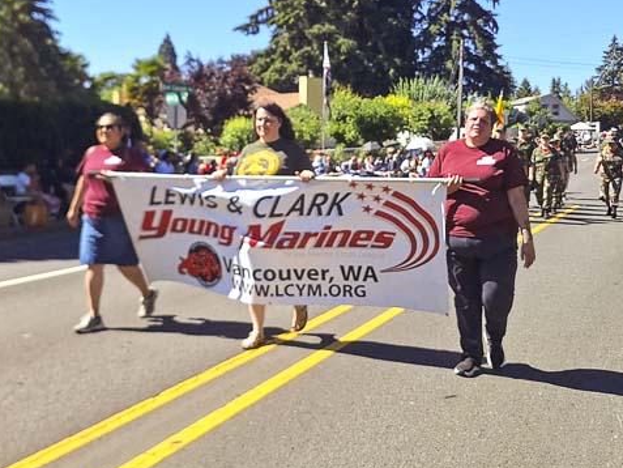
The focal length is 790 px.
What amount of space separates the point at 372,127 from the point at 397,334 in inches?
1400

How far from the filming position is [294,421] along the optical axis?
14.4 feet

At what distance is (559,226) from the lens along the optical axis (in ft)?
46.7

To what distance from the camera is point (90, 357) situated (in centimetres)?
569

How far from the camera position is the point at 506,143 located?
5088 mm

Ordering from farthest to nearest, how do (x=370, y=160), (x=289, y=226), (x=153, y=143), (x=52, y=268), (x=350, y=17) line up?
(x=350, y=17) → (x=153, y=143) → (x=370, y=160) → (x=52, y=268) → (x=289, y=226)

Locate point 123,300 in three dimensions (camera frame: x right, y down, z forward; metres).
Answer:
(-1.87, 0.65, 7.77)

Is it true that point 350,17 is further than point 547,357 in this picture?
Yes

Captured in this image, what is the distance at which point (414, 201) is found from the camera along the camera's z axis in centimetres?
525

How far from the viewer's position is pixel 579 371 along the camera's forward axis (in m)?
5.36

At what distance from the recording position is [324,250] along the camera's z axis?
557 centimetres

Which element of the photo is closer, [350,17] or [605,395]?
[605,395]

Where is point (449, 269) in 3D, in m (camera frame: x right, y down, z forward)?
(0.92, 0.24, 5.24)

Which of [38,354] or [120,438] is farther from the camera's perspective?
[38,354]

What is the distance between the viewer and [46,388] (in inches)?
195

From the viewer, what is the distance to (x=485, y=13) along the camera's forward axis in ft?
228

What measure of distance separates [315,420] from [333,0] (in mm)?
61106

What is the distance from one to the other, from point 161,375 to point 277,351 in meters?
0.96

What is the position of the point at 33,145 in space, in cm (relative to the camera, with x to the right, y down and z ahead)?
(-614, -194, 1723)

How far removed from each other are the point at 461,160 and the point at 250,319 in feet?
8.85

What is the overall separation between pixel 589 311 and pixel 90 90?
59684mm

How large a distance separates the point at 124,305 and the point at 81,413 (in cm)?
306

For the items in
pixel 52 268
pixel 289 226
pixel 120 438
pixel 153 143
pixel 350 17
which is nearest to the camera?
pixel 120 438
